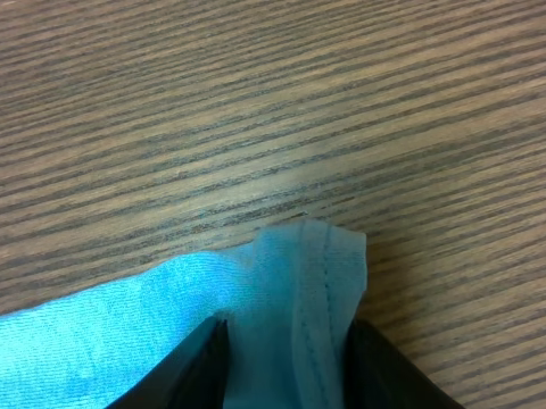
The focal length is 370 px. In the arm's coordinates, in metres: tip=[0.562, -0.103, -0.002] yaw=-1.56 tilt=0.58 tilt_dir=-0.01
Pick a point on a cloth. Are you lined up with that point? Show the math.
Cloth: pixel (59, 356)
Where the gripper would land: (284, 338)
Offset right in the image ≈ -0.059 m
Offset up in the image ≈ -0.004 m
Image right, in the arm's axes = (cos(yaw), sin(yaw)) = (cos(-1.56), sin(-1.56)) = (0.011, -1.000)
Image up, in the arm's axes = (-sin(yaw), cos(yaw)) = (1.000, 0.011)
Move = offset right × image right + offset up × image up = -0.059 × (0.011, -1.000) + (-0.004) × (1.000, 0.011) = (-0.005, 0.059) m
New position = tip + move = (0.562, -0.103) + (-0.005, 0.059) = (0.557, -0.044) m
Distance to move = √((-0.005)² + 0.059²) = 0.059 m
Lined up (within 0.02 m)? 0.059 ≥ 0.02, so no
